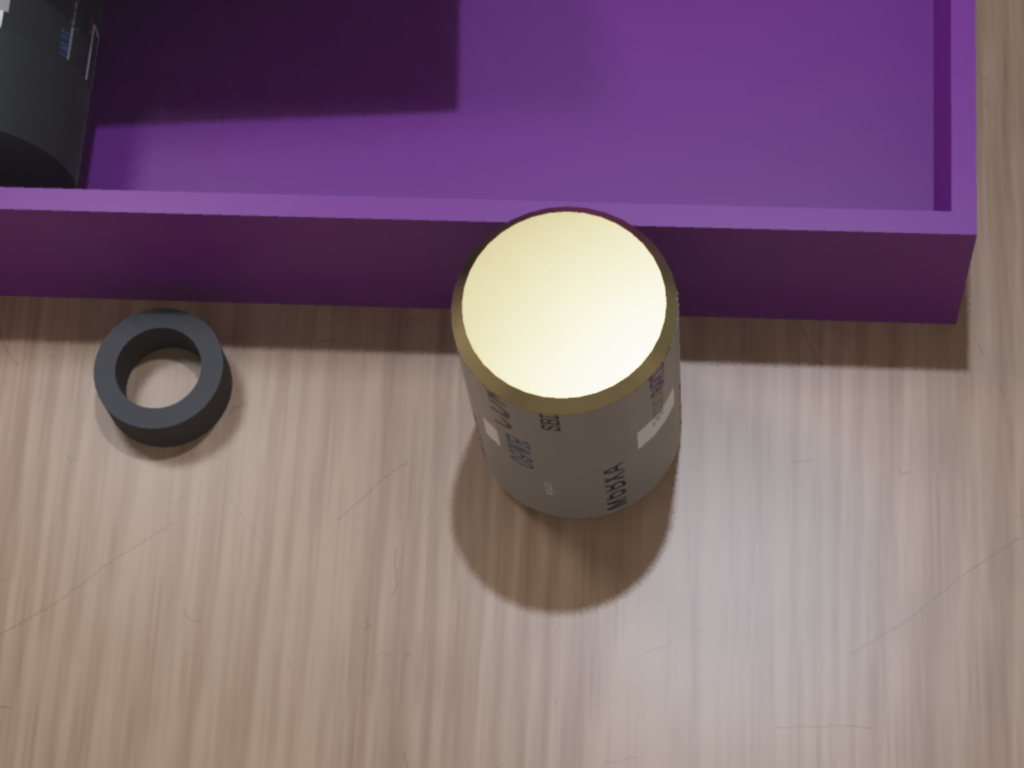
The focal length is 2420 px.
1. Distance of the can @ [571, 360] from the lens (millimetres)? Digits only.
775
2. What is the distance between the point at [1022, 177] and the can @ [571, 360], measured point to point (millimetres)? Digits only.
230
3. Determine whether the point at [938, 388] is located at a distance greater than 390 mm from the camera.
Yes.
